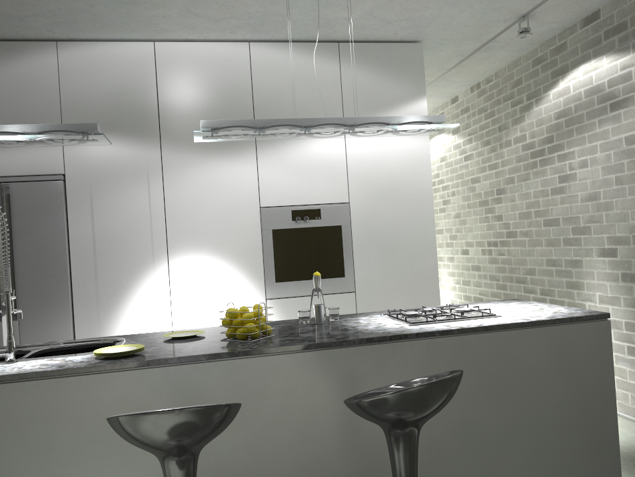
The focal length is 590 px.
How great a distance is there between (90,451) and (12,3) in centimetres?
275

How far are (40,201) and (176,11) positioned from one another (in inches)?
63.7

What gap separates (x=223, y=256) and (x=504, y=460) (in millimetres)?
2462

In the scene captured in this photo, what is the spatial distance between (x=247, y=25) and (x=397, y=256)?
207cm

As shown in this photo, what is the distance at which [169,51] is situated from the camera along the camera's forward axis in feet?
14.4

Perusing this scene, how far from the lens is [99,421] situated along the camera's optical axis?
96.1 inches

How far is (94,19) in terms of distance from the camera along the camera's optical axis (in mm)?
3939

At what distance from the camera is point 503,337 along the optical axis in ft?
9.17

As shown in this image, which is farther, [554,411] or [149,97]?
[149,97]

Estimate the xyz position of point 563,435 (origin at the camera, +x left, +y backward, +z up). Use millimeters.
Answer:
(-1189, -2847, -953)

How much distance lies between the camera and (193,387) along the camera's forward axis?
8.25ft

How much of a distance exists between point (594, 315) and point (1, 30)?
4.09 meters

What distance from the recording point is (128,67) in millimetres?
4327

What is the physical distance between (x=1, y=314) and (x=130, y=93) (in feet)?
5.86

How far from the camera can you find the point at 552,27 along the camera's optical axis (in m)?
4.66

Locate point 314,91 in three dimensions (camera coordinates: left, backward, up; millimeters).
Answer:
(26, -4588, 1139)

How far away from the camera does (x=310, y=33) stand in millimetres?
4442

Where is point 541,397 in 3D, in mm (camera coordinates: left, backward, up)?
(-1074, -2827, -764)

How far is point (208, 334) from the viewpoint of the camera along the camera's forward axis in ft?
10.2

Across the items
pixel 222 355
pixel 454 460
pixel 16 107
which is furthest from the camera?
pixel 16 107

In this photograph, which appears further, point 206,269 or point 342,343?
point 206,269

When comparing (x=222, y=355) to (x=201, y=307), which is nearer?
(x=222, y=355)

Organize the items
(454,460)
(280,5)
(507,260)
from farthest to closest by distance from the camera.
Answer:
1. (507,260)
2. (280,5)
3. (454,460)
